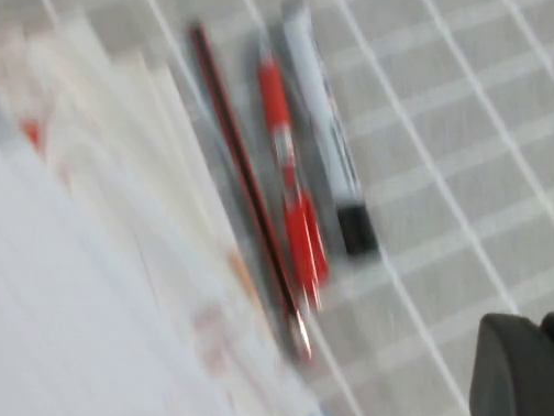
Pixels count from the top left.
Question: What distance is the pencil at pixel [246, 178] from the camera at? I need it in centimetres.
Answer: approximately 31.7 centimetres

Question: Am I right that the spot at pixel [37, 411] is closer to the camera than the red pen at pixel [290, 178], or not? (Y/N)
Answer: Y

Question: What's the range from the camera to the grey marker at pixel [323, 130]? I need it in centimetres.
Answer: approximately 34.0 centimetres

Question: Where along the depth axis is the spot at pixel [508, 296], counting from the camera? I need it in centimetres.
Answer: approximately 32.7 centimetres

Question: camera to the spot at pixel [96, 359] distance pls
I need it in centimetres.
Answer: approximately 23.5 centimetres

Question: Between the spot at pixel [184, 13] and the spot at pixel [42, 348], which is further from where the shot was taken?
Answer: the spot at pixel [184, 13]

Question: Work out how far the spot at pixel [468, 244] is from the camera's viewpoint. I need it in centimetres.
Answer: approximately 33.2 centimetres

